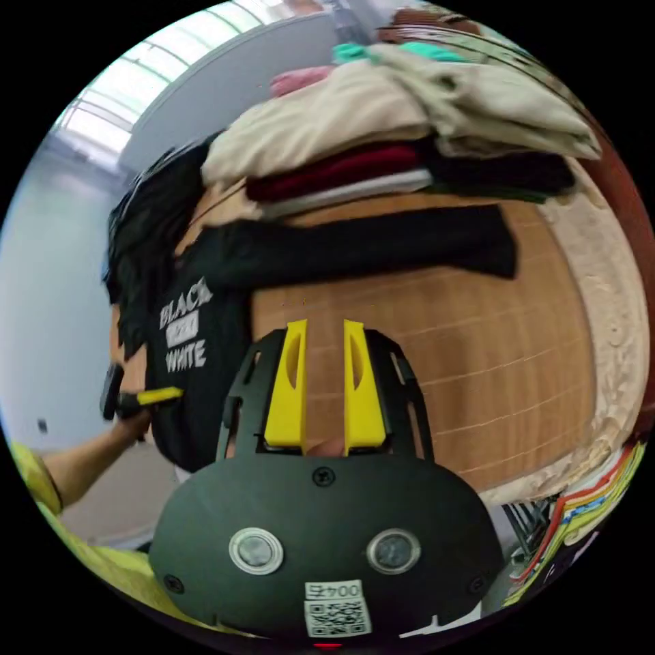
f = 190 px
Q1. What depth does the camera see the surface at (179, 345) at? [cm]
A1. About 44.4 centimeters

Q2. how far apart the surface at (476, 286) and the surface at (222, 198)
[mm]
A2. About 694 millimeters

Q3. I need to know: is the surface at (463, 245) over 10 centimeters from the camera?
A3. Yes

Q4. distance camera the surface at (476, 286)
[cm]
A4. About 23.3 centimeters

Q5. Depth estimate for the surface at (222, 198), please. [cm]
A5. About 45.2 centimeters

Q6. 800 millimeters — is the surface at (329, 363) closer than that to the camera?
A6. Yes

